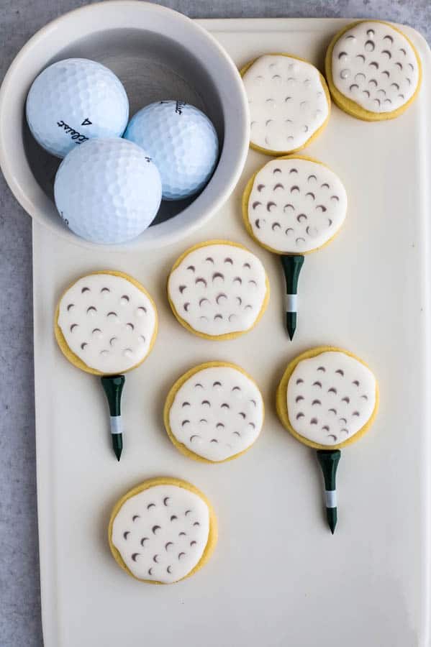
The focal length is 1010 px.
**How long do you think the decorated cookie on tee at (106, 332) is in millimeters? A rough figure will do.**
I'd say 84 millimeters.

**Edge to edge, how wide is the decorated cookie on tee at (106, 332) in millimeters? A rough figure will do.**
Roughly 45 millimeters.

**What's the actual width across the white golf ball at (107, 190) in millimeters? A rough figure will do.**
I'd say 41 millimeters.

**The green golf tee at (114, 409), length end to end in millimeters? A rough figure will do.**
close to 38 millimeters

